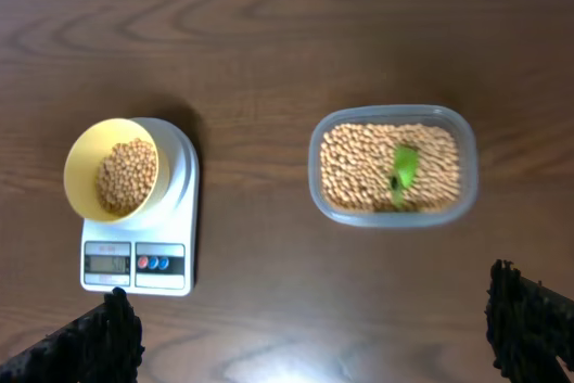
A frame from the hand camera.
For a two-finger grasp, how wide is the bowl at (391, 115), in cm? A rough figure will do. 16 centimetres
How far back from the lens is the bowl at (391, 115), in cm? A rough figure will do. 36 centimetres
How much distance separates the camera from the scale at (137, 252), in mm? 437 millimetres
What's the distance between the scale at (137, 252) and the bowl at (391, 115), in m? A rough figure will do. 0.34 metres
